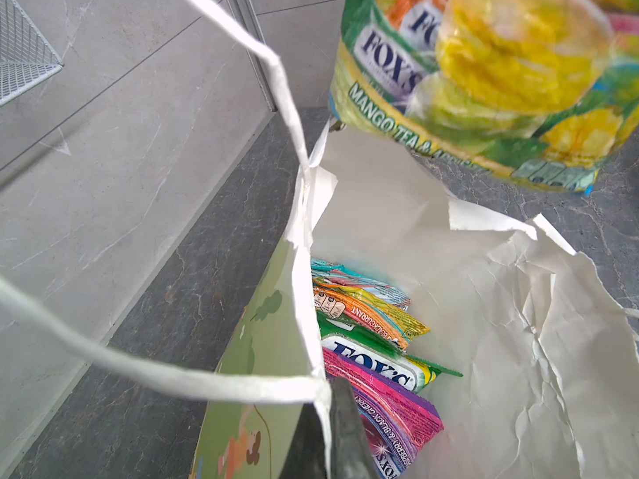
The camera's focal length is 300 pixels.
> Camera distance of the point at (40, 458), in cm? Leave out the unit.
37.8
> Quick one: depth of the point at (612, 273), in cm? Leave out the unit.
32.0
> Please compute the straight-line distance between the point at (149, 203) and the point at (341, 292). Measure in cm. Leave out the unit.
42.8
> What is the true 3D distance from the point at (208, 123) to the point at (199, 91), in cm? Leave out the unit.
5.7
